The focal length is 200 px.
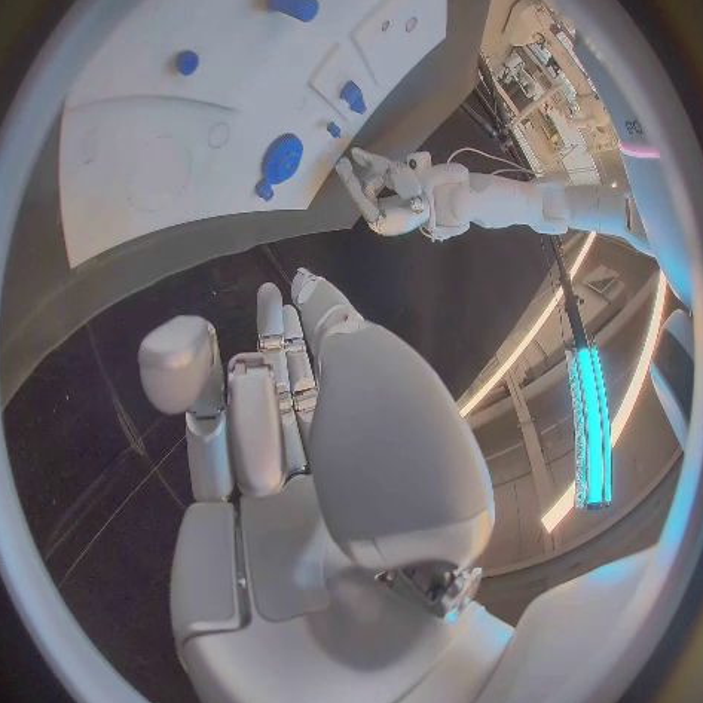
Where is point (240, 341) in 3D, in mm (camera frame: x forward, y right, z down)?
(728, -447, -33)

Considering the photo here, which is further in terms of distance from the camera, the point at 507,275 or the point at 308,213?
the point at 507,275

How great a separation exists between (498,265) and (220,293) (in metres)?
1.28

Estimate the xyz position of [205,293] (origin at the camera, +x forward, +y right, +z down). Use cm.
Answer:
(63.7, -56.0, -18.0)

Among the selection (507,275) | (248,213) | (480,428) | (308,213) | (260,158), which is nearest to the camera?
(260,158)

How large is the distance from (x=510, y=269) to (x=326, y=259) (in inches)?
37.22

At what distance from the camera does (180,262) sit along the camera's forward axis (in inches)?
7.91

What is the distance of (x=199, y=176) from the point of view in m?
0.14

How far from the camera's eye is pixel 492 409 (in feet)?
7.62

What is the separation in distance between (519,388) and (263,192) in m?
2.86

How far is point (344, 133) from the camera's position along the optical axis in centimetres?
25.8

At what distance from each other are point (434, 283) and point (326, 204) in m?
0.64

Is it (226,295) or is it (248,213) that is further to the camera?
(226,295)

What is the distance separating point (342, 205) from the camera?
529mm

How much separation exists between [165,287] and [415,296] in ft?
3.41

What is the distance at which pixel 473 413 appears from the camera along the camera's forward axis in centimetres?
253.2

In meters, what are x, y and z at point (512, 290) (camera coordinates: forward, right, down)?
(0.857, 0.862, -0.259)

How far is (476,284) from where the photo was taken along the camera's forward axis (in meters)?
0.87

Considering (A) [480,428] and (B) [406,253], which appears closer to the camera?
(B) [406,253]

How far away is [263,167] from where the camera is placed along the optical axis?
0.653ft

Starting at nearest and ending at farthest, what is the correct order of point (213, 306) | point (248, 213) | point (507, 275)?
point (248, 213)
point (213, 306)
point (507, 275)

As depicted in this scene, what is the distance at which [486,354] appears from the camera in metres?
1.00

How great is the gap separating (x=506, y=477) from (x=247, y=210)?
287.8 cm
